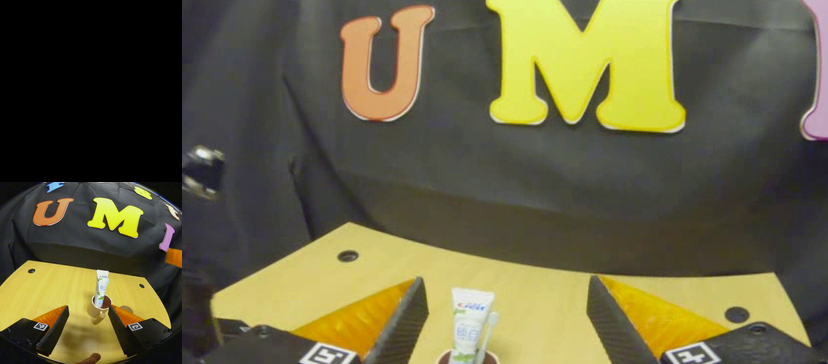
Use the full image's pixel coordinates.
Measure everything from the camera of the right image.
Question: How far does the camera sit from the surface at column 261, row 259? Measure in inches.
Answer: 28.7 in

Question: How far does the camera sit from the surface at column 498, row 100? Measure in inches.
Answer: 22.6 in

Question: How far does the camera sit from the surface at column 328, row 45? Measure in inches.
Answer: 27.2 in

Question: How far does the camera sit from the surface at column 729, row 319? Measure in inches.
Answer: 16.6 in

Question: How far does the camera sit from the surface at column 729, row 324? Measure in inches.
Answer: 16.1 in

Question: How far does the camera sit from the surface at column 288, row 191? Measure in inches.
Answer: 34.3 in

